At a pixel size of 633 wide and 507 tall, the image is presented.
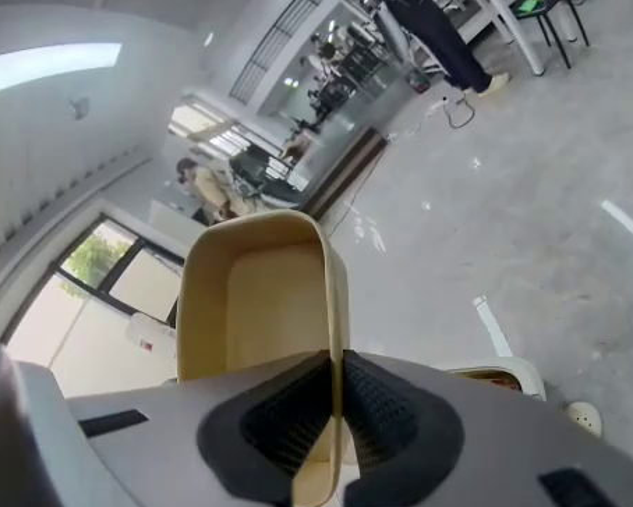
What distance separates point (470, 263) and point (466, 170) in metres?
0.579

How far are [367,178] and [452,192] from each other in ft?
3.737

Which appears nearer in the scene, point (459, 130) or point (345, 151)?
point (459, 130)

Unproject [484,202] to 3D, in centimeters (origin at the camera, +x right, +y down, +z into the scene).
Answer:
(77.2, -23.4, 78.2)

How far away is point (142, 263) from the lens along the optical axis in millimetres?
2092

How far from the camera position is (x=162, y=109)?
217.5cm

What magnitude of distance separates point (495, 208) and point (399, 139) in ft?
4.680

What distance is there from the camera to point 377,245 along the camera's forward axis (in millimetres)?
1399

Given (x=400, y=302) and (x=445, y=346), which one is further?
(x=400, y=302)

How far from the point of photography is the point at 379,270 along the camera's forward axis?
1.265m

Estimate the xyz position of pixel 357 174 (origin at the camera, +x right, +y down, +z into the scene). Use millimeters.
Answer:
(459, -899, 2268)

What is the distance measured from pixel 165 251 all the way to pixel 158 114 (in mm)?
1843

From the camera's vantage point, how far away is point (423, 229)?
1081 millimetres

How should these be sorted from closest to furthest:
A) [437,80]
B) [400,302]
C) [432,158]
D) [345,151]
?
1. [400,302]
2. [432,158]
3. [437,80]
4. [345,151]

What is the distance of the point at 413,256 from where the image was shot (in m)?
1.060

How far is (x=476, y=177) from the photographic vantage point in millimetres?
875

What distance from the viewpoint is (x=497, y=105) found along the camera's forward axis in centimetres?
86.4

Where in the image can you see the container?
(253, 291)
